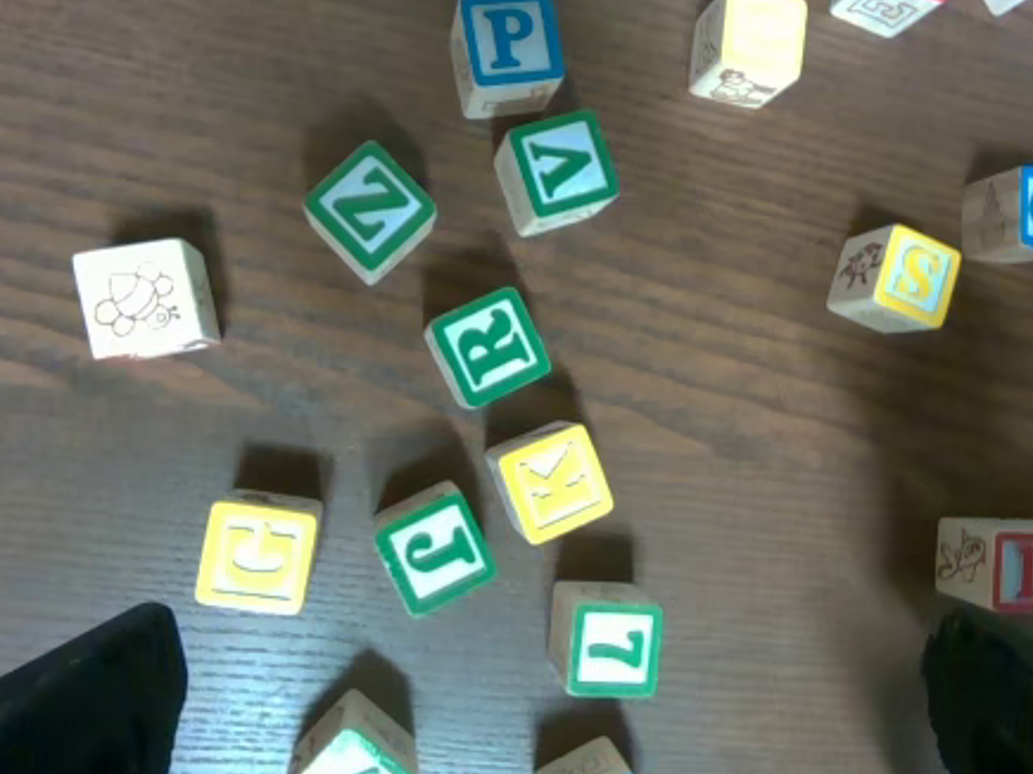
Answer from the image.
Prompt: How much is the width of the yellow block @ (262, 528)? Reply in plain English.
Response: The yellow block @ (262, 528): about 3.1 cm.

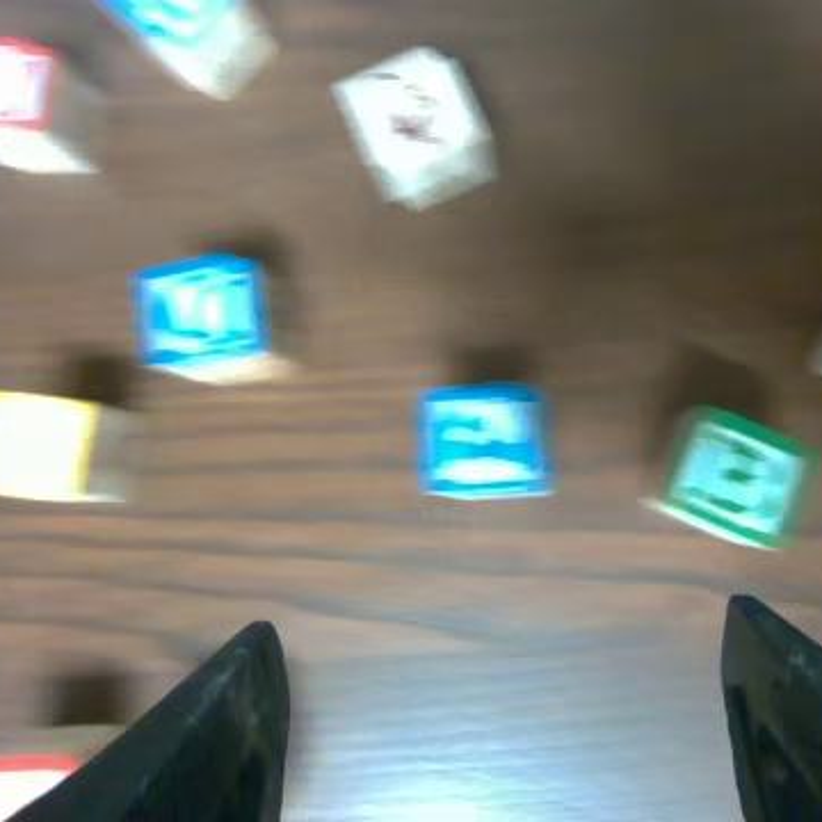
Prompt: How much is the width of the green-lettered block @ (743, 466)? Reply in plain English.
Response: The green-lettered block @ (743, 466): about 3.4 cm.

